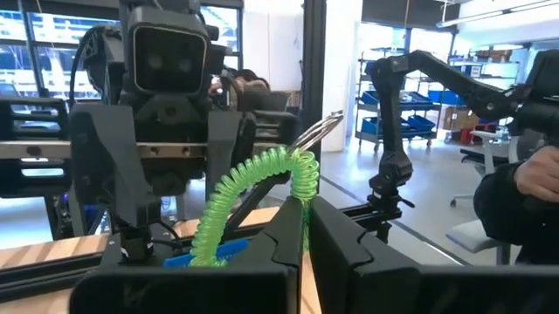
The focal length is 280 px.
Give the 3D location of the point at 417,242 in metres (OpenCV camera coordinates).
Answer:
(1.068, 0.651, 2.198)

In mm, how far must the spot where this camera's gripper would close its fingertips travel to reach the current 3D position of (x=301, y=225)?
29

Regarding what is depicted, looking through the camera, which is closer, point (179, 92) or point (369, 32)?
point (179, 92)

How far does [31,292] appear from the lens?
0.47 meters

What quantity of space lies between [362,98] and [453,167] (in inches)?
66.47

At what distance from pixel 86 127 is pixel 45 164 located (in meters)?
0.05

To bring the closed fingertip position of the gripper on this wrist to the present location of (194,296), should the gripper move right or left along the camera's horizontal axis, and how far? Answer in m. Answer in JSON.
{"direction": "left", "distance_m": 0.021}

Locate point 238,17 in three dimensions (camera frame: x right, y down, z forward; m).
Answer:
(-0.605, -2.026, 4.013)

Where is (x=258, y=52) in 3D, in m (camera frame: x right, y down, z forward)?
(-0.326, -1.565, 4.127)

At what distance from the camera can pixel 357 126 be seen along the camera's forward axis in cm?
465.1

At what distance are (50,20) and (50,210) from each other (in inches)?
108.96

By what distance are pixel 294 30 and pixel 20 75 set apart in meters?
3.61

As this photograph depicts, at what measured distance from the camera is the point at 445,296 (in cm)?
3.6

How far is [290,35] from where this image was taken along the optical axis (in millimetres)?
4151

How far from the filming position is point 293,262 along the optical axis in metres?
0.06

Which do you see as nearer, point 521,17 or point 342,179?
point 342,179

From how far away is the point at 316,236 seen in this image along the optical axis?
3.36 inches

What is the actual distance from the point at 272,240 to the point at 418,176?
4135 mm

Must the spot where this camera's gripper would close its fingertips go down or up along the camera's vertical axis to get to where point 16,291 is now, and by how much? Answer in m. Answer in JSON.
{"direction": "down", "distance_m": 0.200}

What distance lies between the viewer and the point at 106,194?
0.540ft

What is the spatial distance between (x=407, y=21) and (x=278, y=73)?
103.14 inches

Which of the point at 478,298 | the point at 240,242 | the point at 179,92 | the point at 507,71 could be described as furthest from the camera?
the point at 507,71

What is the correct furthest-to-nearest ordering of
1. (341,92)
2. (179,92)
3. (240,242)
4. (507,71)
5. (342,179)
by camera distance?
(507,71) > (341,92) > (342,179) > (240,242) > (179,92)

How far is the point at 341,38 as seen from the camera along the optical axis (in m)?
4.12

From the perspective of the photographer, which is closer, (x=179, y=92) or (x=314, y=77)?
(x=179, y=92)

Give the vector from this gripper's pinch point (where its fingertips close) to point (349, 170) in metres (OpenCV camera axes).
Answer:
(0.911, 0.126, 3.697)

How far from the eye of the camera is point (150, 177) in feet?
0.64
